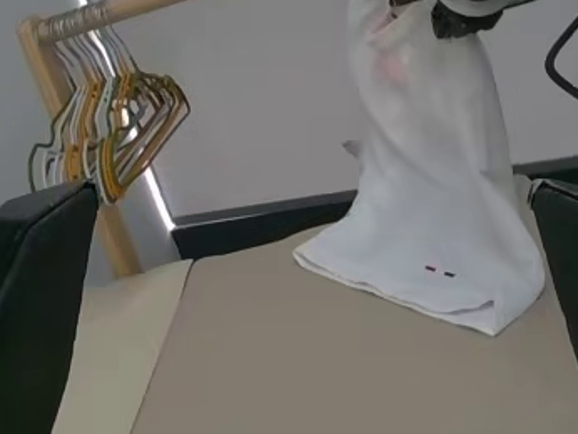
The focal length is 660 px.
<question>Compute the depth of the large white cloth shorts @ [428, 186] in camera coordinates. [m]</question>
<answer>0.663</answer>
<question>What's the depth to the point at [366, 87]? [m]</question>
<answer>0.642</answer>
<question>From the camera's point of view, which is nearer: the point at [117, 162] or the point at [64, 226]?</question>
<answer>point at [64, 226]</answer>
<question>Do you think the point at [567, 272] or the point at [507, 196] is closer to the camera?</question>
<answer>point at [567, 272]</answer>
